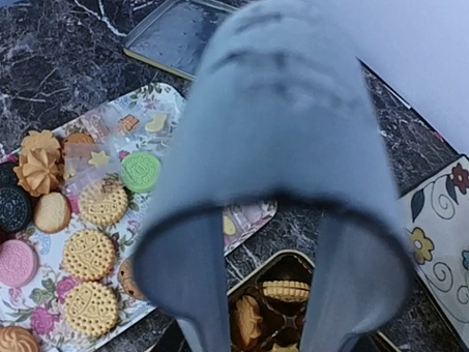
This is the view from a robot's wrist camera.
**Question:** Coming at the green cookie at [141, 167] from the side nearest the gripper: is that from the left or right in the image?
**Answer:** Right.

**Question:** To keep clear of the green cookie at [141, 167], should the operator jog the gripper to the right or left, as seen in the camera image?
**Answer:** Right.

